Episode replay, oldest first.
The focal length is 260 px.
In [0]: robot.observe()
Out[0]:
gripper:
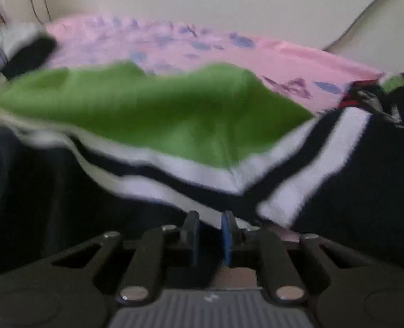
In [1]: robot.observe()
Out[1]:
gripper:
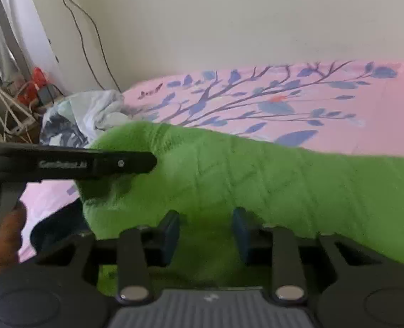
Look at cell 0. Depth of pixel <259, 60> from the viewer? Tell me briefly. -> In camera coordinates, pixel <259, 60> has a depth of 14.1 inches.
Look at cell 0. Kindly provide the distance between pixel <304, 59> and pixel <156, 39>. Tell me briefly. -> The estimated distance from pixel <156, 39> to pixel <304, 59> is 10.4 inches.
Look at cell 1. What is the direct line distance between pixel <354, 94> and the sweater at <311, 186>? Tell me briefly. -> The distance from pixel <354, 94> to the sweater at <311, 186> is 9.3 inches.
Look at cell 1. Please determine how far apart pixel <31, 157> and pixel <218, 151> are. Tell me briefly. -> The segment joining pixel <31, 157> and pixel <218, 151> has a length of 5.0 inches.
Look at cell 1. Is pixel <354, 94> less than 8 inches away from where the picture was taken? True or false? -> false
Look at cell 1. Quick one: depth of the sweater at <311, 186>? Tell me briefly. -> Measured from the camera, the sweater at <311, 186> is 5.1 inches away.
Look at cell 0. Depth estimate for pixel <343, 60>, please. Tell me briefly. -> Pixel <343, 60> sits 12.6 inches from the camera.
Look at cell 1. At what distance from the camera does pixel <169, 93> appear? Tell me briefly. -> The camera sees pixel <169, 93> at a depth of 21.7 inches.
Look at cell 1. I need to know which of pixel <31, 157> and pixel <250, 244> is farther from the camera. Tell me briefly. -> Of pixel <31, 157> and pixel <250, 244>, the camera is farther from pixel <31, 157>.
